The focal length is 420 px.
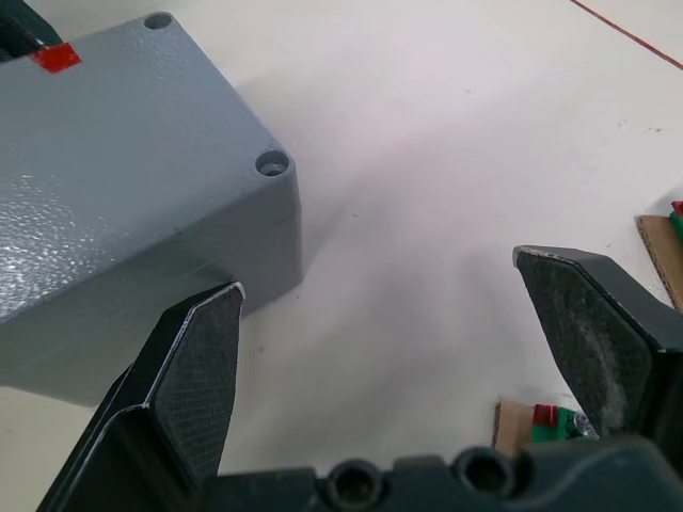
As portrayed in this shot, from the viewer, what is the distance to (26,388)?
0.08 metres

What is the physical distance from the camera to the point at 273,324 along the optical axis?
0.415 ft

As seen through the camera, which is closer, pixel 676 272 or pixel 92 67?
pixel 92 67

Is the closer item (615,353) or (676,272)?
(615,353)

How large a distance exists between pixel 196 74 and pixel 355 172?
0.07m

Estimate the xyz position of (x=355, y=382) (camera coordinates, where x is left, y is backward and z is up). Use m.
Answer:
(-0.004, -0.122, -0.038)

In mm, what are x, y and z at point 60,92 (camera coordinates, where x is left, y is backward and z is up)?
(64, -93, 37)

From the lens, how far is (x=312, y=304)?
131 mm

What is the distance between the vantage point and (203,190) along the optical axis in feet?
0.27

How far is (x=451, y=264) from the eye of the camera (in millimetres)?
141

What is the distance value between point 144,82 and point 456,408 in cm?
12.0

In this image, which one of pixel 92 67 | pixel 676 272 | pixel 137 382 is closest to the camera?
pixel 137 382

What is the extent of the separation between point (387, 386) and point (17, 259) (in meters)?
0.10

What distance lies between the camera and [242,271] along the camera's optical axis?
0.333 feet

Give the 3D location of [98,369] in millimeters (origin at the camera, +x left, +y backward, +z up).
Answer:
(56, -94, -27)

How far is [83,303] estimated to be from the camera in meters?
0.07

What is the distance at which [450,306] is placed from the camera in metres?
0.13

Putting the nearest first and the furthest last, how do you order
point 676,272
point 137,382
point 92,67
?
point 137,382 → point 92,67 → point 676,272

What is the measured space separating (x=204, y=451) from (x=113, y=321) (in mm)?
33

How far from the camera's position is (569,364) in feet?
0.27

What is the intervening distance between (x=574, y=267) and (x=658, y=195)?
12.2 cm

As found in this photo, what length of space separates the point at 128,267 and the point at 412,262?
0.09 meters
